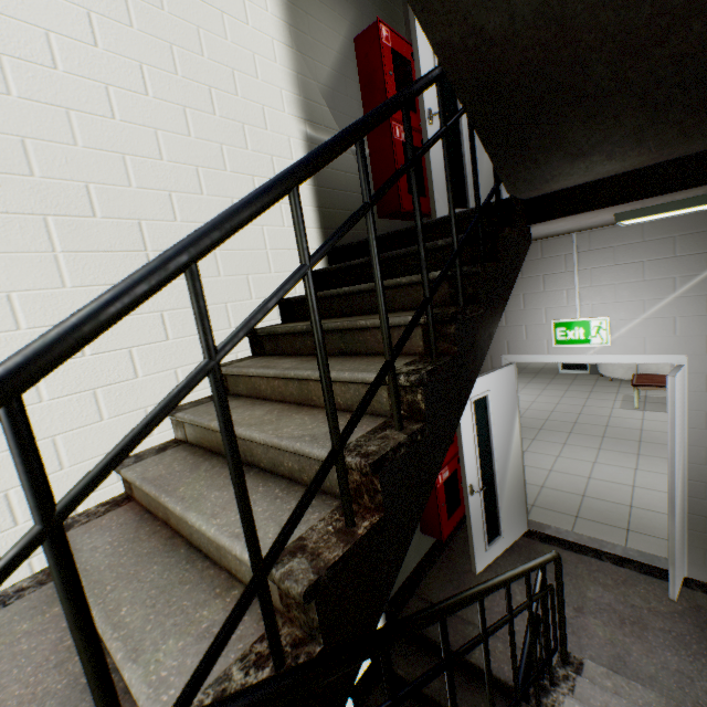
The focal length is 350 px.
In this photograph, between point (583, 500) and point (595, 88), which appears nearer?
point (595, 88)

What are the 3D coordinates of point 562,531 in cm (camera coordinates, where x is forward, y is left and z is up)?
(416, -247, -210)

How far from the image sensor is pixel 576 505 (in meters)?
4.58

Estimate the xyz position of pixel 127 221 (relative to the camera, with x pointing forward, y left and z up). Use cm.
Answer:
(188, 120, 70)

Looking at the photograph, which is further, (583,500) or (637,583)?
(583,500)

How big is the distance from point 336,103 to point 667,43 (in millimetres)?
2544

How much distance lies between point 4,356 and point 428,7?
2.13m

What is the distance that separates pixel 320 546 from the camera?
3.16 ft

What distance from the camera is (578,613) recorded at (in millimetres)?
3176

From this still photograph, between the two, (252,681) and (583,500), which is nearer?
(252,681)

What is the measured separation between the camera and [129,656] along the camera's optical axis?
919 mm

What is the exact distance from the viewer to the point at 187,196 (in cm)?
211

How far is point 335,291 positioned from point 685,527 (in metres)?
3.93

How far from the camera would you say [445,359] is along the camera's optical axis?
1381mm

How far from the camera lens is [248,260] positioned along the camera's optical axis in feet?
7.93

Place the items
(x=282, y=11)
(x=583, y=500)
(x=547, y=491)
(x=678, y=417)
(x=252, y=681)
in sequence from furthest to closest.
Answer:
(x=547, y=491) > (x=583, y=500) > (x=678, y=417) > (x=282, y=11) > (x=252, y=681)

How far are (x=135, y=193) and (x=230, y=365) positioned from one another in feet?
3.44

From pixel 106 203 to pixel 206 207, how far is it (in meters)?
0.54

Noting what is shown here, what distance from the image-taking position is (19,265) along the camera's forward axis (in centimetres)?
156

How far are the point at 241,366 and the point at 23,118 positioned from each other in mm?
1460

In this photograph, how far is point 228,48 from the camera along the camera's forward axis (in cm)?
231

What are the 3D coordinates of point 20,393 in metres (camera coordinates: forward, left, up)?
(0.50, 0.47, -0.06)

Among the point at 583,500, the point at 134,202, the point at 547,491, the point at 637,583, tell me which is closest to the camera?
the point at 134,202
